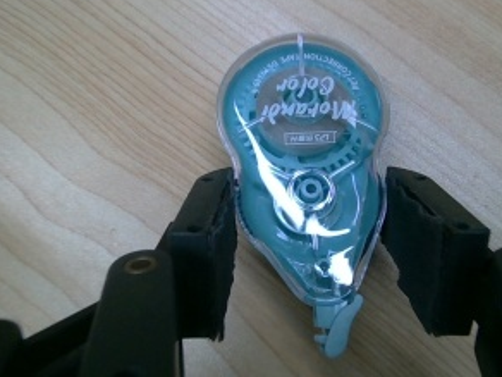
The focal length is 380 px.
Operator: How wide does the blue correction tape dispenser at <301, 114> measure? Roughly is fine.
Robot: 3 centimeters
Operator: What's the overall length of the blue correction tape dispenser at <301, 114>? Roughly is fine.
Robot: 6 centimeters
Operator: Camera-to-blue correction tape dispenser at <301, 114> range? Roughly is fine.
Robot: 9 centimeters
